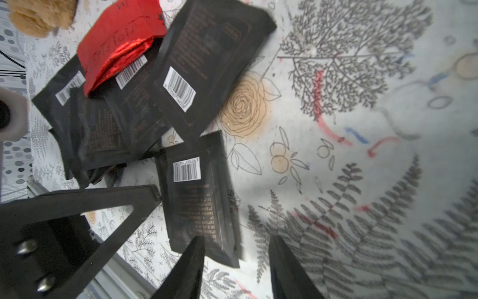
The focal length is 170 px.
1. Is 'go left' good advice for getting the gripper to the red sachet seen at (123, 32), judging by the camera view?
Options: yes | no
yes
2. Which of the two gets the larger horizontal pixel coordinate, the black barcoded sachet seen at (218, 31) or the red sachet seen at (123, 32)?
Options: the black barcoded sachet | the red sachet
the black barcoded sachet
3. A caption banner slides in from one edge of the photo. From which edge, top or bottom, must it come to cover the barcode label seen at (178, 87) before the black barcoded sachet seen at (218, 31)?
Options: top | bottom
bottom
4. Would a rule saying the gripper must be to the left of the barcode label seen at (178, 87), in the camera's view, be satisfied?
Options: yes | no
no
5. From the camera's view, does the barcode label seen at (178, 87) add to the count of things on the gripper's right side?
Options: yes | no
no
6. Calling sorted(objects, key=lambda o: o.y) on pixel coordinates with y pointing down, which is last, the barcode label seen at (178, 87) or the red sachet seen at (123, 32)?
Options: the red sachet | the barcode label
the barcode label
